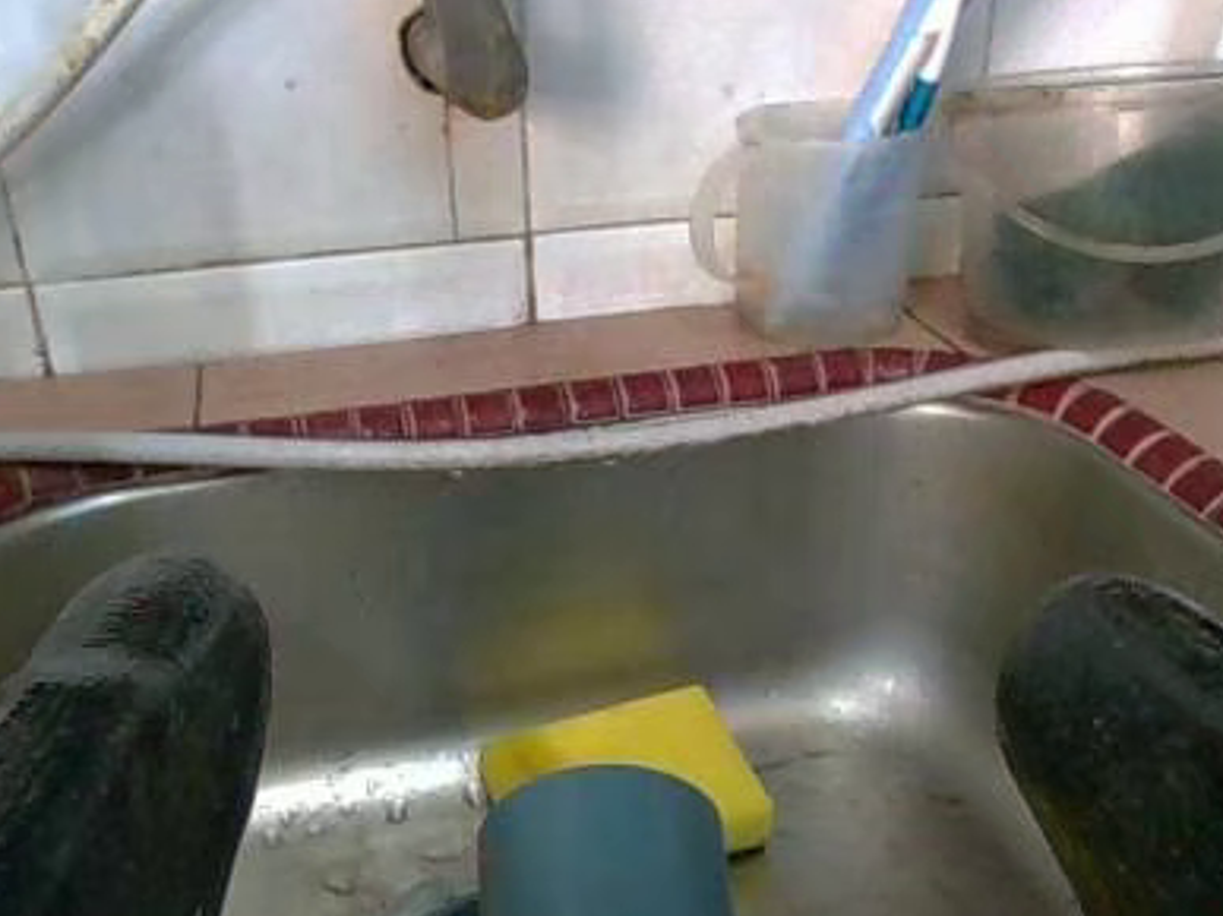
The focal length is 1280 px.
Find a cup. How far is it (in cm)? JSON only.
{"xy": [823, 200], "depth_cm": 45.5}
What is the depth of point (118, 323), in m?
0.480
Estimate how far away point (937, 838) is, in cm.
46.7
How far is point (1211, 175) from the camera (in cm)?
41.8
